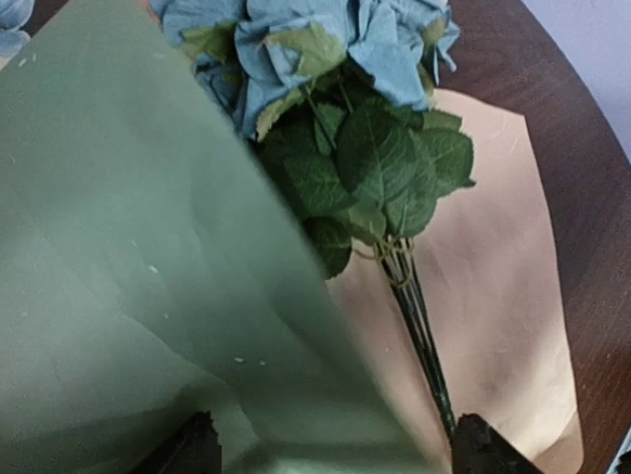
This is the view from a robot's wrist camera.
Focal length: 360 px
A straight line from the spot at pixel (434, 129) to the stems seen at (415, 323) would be 12cm long.
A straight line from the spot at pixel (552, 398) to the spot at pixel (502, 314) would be 10cm long.
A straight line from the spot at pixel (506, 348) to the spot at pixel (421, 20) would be 24cm long.
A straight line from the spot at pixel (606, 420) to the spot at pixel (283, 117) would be 43cm long.
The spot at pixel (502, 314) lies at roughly 25cm from the camera.
